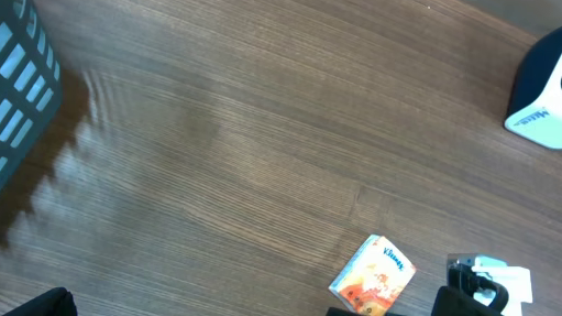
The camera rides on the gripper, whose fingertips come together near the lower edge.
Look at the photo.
If the gripper were to line up with the white barcode scanner at pixel (558,98), would it shift left or right?
A) right B) left
A)
If we only count the gripper's forward direction, how far is the white barcode scanner at pixel (558,98) from the fingertips?
A) 61.9 inches B) 11.8 inches C) 20.5 inches D) 35.7 inches
B)
